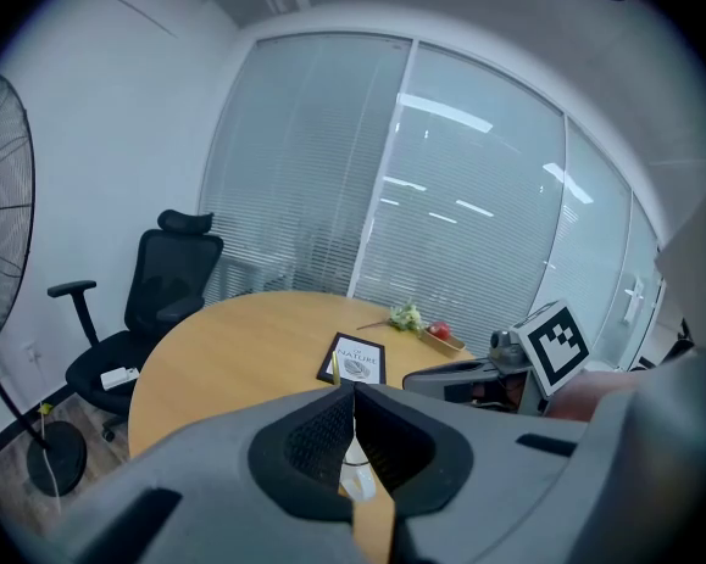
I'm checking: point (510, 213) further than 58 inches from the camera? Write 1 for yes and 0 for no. 0
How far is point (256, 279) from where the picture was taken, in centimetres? 98.2 centimetres
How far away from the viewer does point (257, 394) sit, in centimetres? 26.7 centimetres
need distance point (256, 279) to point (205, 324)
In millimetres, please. 628 millimetres
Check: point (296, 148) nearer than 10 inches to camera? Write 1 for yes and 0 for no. 0
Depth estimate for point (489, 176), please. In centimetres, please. 75.7 centimetres
